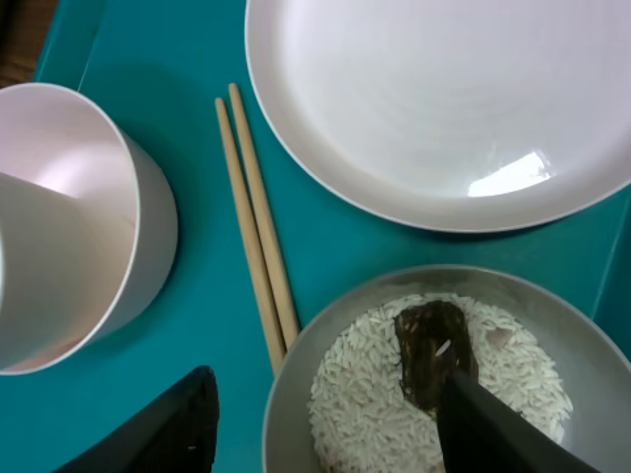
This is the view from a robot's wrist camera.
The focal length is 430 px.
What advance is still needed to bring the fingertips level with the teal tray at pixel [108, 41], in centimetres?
Roughly 18 centimetres ahead of the tips.

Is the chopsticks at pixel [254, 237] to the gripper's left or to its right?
Going by the photo, left.

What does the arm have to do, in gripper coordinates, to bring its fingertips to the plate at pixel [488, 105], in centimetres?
Move the gripper 7 centimetres to the right, 5 centimetres up and 12 centimetres forward.

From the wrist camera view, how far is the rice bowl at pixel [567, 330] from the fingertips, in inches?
About 4 inches.

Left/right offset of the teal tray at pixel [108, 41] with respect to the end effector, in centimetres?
I'd say 12 centimetres to the left.

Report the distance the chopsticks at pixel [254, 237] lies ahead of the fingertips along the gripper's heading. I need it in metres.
Estimated 0.11 metres.

